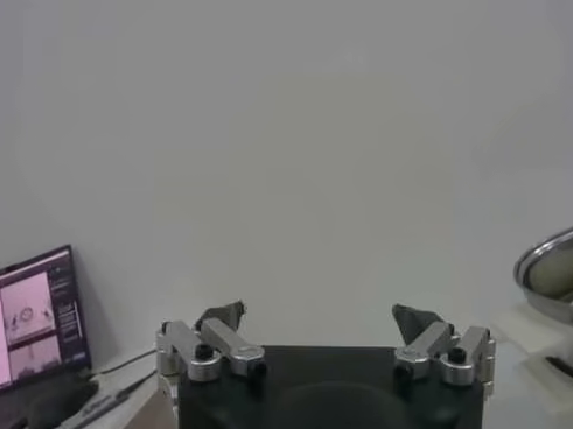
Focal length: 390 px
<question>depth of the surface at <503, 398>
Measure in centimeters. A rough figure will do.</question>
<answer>About 54 centimeters.</answer>
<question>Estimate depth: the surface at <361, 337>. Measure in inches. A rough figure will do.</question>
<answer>About 29 inches.</answer>
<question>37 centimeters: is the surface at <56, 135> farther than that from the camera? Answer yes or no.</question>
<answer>Yes.</answer>
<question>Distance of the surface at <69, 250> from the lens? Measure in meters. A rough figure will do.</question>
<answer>About 0.84 meters.</answer>
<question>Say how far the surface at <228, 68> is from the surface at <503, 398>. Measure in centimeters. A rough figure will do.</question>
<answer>About 72 centimeters.</answer>
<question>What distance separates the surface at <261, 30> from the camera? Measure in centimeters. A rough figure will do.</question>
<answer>About 72 centimeters.</answer>
